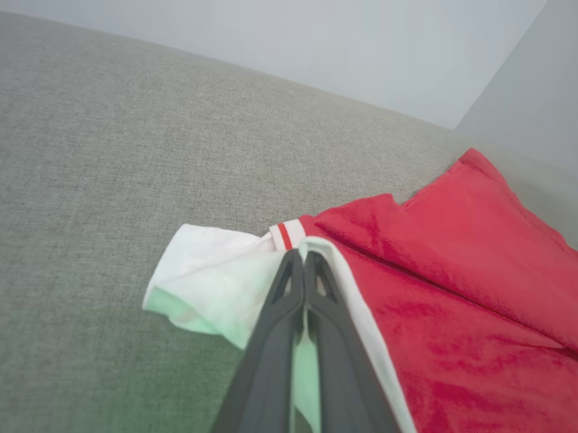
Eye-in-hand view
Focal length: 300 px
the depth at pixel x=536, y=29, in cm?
I'd estimate 51.6 centimeters.
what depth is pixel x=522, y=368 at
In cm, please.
It's about 15.7 centimeters away.
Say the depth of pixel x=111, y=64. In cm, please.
Maybe 26.6 centimeters.
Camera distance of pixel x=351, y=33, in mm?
I'd estimate 522 millimeters.
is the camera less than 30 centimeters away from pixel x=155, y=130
Yes
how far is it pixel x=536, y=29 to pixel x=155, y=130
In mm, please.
712 millimeters or so.
